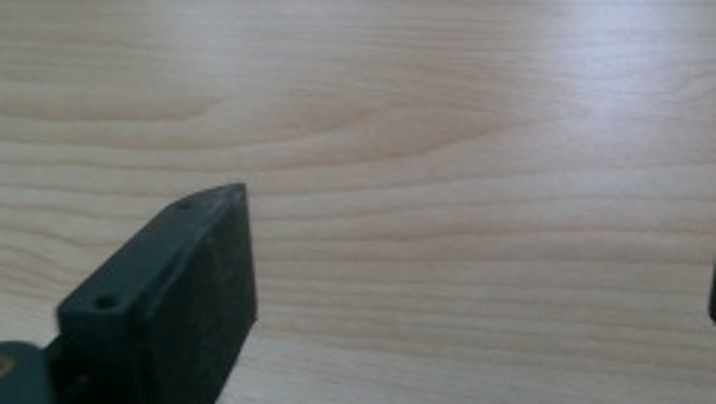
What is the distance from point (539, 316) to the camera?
139 mm

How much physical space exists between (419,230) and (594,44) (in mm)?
101

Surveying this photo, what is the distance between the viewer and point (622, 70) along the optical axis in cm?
19.5

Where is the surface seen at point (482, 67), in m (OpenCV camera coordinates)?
(0.042, -0.046, 0.207)

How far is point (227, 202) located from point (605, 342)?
0.089 metres

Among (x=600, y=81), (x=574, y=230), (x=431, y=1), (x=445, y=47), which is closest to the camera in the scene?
(x=574, y=230)

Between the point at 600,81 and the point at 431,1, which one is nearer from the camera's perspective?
the point at 600,81

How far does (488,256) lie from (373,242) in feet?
0.098

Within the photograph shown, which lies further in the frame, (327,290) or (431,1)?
(431,1)

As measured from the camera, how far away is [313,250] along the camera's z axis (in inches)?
6.43

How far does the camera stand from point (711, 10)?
0.694ft

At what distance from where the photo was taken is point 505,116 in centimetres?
18.8

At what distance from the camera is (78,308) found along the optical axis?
66 millimetres

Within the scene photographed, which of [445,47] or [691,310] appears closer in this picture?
[691,310]

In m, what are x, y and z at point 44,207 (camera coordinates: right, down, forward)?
(-0.089, 0.001, 0.190)

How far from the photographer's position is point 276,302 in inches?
6.07

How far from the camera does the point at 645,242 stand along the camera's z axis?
5.82 inches

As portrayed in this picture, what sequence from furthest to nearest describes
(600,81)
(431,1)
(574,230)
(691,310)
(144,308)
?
(431,1), (600,81), (574,230), (691,310), (144,308)

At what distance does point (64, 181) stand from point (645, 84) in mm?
181

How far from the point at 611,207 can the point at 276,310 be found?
8.9cm

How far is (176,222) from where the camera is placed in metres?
0.085

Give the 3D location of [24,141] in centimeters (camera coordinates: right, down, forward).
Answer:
(-10.6, -2.0, 21.4)

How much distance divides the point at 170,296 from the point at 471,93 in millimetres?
146
